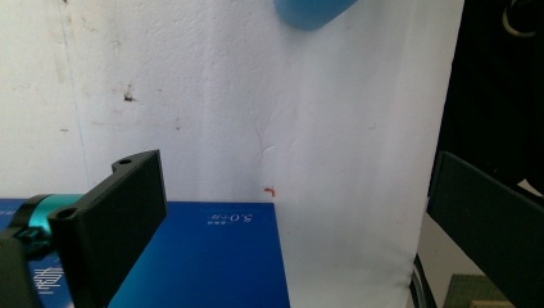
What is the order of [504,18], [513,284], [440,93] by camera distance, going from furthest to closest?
[504,18] → [440,93] → [513,284]

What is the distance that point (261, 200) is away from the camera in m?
0.245

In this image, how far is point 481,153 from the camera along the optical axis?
1.060 ft

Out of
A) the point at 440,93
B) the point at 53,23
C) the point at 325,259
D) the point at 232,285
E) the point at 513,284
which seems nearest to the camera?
the point at 513,284

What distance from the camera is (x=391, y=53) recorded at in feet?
0.721

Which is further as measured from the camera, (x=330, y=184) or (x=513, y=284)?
(x=330, y=184)

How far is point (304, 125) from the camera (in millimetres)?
230

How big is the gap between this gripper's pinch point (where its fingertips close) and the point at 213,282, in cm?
8.3

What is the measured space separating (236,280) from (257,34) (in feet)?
0.555

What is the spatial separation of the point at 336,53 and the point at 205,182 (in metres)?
0.150

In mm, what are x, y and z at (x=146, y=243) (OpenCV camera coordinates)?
(-39, 28, 86)

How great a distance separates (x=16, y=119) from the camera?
0.697 ft

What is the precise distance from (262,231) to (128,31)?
0.174m

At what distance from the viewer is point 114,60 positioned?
0.676 feet

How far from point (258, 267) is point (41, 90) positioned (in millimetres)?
206

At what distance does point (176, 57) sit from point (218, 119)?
0.056 meters

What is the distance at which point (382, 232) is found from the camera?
0.263m

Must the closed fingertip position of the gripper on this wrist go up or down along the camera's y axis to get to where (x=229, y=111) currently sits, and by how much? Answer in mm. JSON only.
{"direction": "up", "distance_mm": 42}

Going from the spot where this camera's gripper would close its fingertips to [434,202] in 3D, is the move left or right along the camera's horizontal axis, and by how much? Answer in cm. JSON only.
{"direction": "right", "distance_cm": 4.6}

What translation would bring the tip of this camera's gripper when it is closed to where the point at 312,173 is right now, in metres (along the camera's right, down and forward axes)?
(0.025, 0.010, 0.128)

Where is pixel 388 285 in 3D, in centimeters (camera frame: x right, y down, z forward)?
(11.7, 13.3, 27.9)

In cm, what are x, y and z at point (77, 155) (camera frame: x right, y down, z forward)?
(-15.7, 0.2, 22.3)

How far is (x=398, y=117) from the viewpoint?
234 millimetres

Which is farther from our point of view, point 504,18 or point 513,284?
point 504,18

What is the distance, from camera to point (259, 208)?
9.18 inches

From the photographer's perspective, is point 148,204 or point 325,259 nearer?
point 148,204
